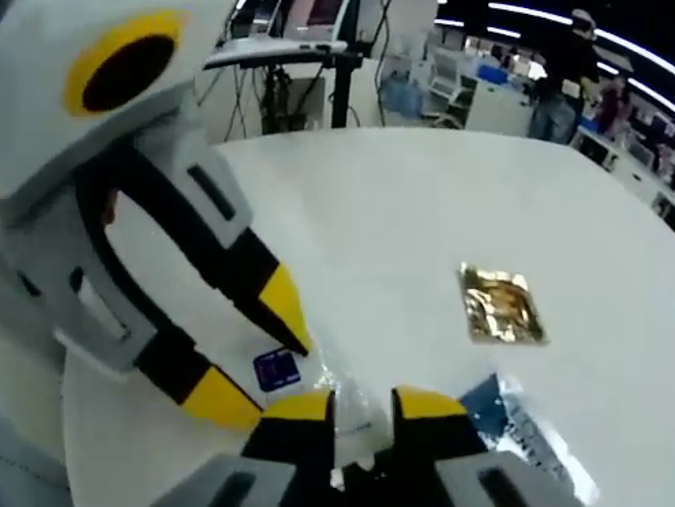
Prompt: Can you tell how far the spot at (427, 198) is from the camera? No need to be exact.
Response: The spot at (427, 198) sits about 0.28m away.

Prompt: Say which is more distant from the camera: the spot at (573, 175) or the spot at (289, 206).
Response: The spot at (573, 175) lies farther out.

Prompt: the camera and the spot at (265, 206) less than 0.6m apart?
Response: Yes.

